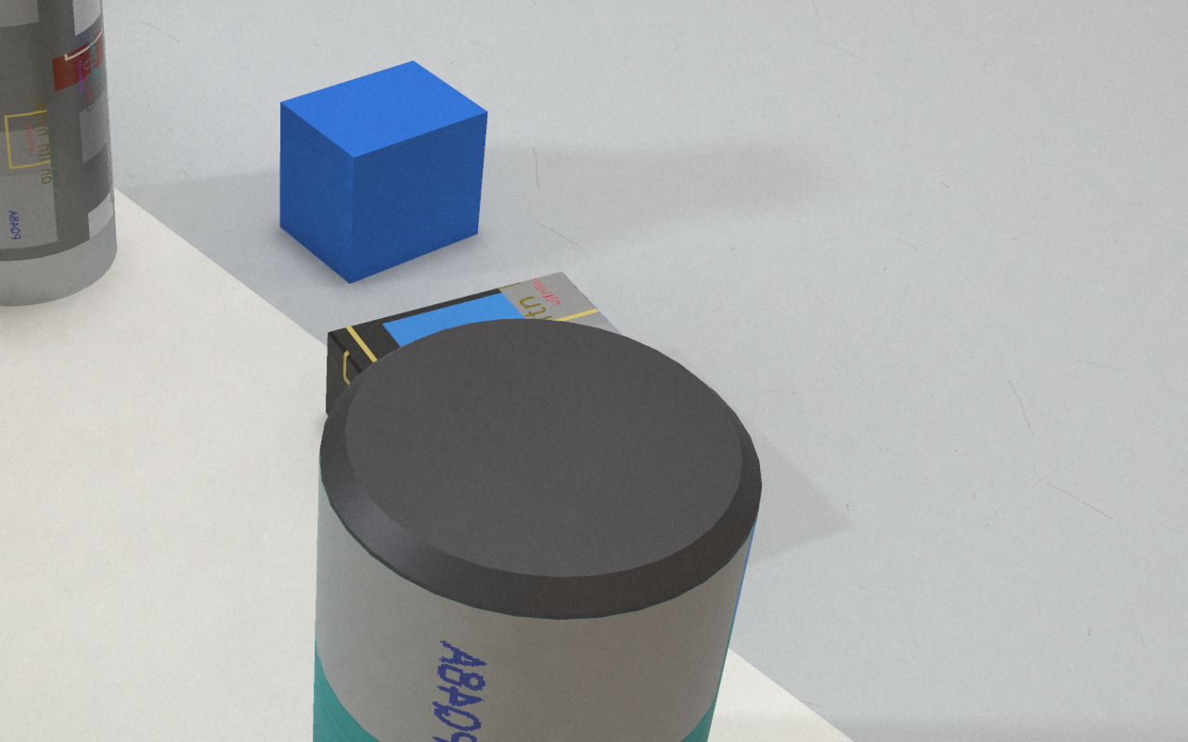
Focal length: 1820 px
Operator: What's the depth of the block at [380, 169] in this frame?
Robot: ~504 mm.
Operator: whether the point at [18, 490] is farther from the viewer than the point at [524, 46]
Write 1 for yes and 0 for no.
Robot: 0
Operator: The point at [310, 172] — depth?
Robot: ~514 mm.
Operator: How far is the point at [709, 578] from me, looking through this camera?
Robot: ~287 mm.
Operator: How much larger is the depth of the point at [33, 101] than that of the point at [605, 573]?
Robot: ~180 mm.
